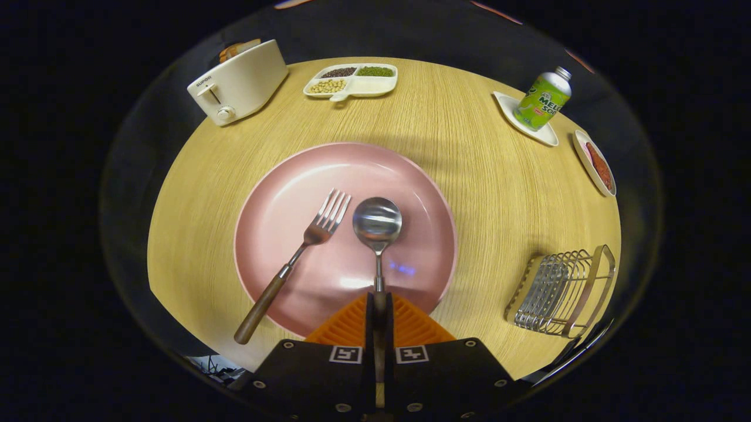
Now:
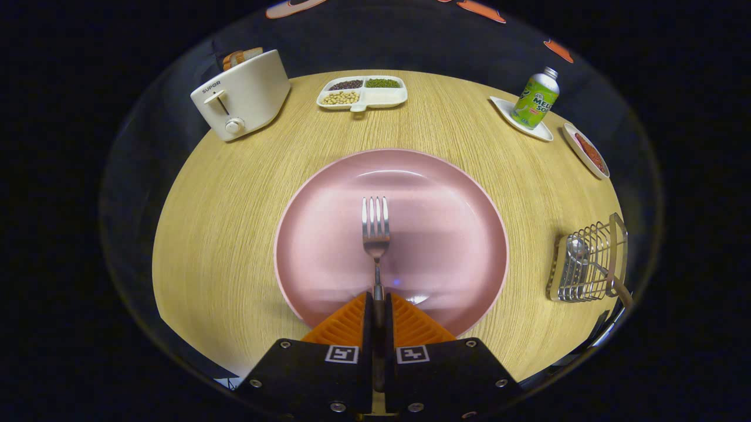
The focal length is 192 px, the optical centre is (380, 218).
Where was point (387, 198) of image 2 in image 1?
[345, 191]
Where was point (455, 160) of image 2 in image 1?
[428, 156]
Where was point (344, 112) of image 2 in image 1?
[327, 100]
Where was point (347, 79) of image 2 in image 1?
[342, 66]
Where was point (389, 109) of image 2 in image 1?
[373, 98]
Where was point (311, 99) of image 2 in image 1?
[302, 87]
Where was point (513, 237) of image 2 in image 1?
[476, 246]
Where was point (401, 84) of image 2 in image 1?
[394, 73]
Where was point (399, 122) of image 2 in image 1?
[379, 113]
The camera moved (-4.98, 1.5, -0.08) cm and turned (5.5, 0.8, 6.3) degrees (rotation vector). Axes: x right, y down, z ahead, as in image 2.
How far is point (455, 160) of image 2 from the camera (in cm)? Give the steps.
In image 1: (428, 156)
Lens distortion: too large to triangulate
Depth by eye ~ 22.1 cm
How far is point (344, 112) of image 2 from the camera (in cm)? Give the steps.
In image 1: (327, 100)
Lens distortion: too large to triangulate
Depth by eye ~ 26.8 cm
